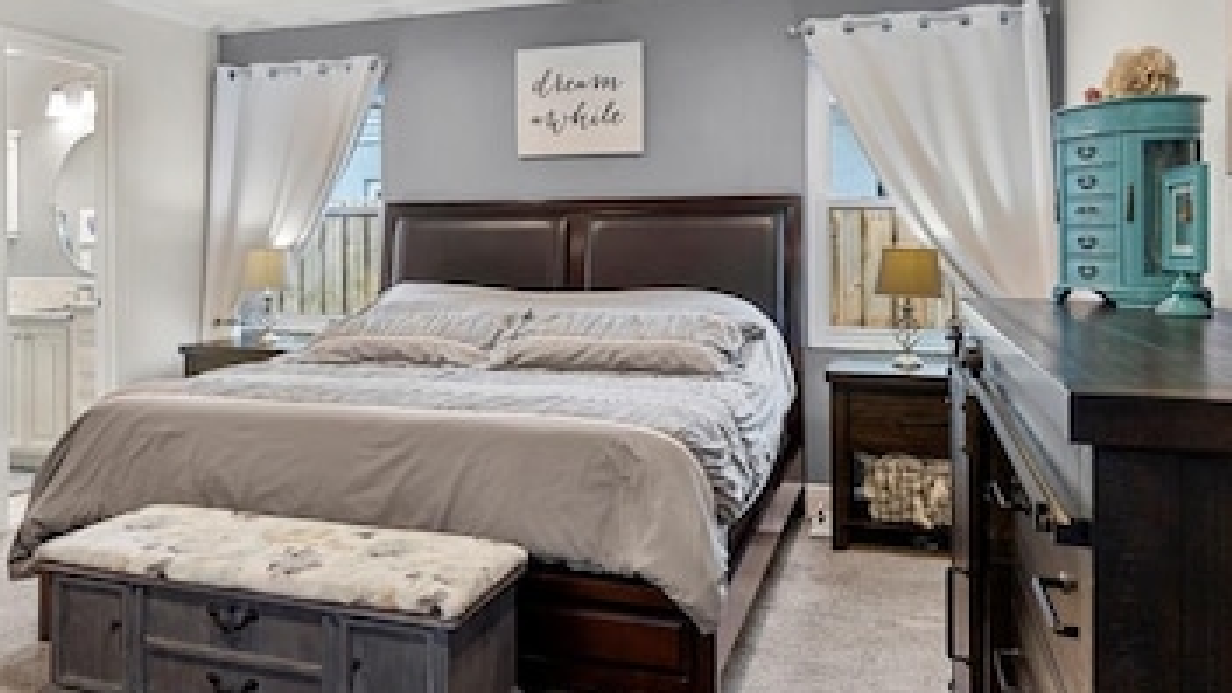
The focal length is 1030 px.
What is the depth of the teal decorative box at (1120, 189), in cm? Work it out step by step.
Edge pixels: (1132, 95), (1132, 309)
Actual size ≈ 38.0 cm
Size in pixels = 309 - 95 = 214 px
Distance = focal length * actual size / size in pixels = 1030 * 38.0 / 214 = 182.9 cm
